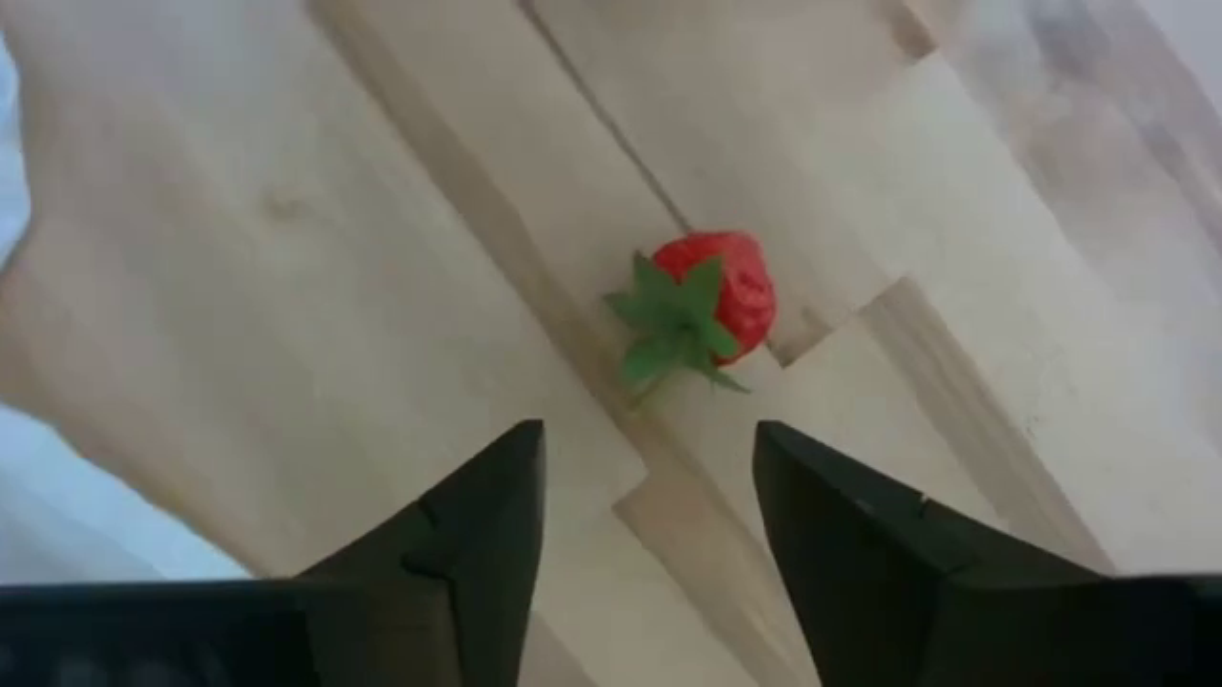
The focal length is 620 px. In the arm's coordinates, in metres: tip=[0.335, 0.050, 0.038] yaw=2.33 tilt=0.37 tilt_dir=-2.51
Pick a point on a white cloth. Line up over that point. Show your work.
White cloth: at (86, 533)
Where the gripper would land: (639, 416)
Offset right in the picture ~ -0.127 m
Offset up in the picture ~ -0.024 m
Picture right, in the arm's axes = (cos(yaw), sin(yaw)) = (cos(2.33), sin(2.33)) = (-0.688, 0.725)
Picture up, in the arm's axes = (-sin(yaw), cos(yaw)) = (-0.725, -0.688)
Move = offset right * picture right + offset up * picture up = -0.127 * (-0.688, 0.725) + (-0.024) * (-0.725, -0.688) = (0.105, -0.076) m
Target = tip + move = (0.335, 0.050) + (0.105, -0.076) = (0.440, -0.026) m
Length of the move = sqrt(0.105**2 + (-0.076)**2) = 0.130 m
Already lined up (within 0.02 m)? 0.130 >= 0.02, so no
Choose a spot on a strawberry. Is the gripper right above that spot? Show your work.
Strawberry: at (697, 306)
Where the gripper would land: (639, 416)
Offset right in the picture ~ 0.009 m
Offset up in the picture ~ 0.027 m
Picture right, in the arm's axes = (cos(yaw), sin(yaw)) = (cos(2.33), sin(2.33)) = (-0.688, 0.725)
Picture up, in the arm's axes = (-sin(yaw), cos(yaw)) = (-0.725, -0.688)
Move = offset right * picture right + offset up * picture up = 0.009 * (-0.688, 0.725) + 0.027 * (-0.725, -0.688) = (-0.026, -0.012) m
Target = tip + move = (0.335, 0.050) + (-0.026, -0.012) = (0.309, 0.038) m
Length of the move = sqrt((-0.026)**2 + (-0.012)**2) = 0.029 m
Lined up (within 0.02 m)? 0.029 >= 0.02, so no
